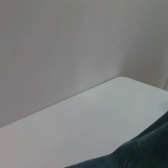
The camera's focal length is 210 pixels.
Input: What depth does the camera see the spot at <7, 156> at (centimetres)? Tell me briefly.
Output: The spot at <7, 156> appears at a camera distance of 30.4 cm.
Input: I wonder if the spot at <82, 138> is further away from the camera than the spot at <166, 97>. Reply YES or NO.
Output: NO
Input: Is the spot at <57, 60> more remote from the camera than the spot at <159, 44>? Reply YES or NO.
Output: NO
